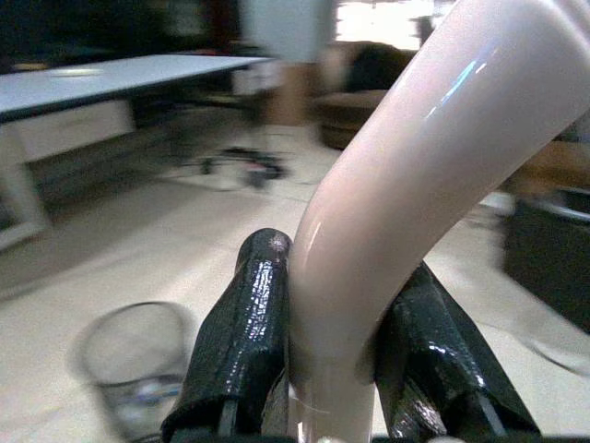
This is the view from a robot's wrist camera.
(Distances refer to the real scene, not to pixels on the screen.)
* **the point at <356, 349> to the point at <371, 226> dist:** 2.6 centimeters.
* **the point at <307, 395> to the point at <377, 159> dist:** 5.1 centimeters.
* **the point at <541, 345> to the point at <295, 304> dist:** 113.6 centimeters.
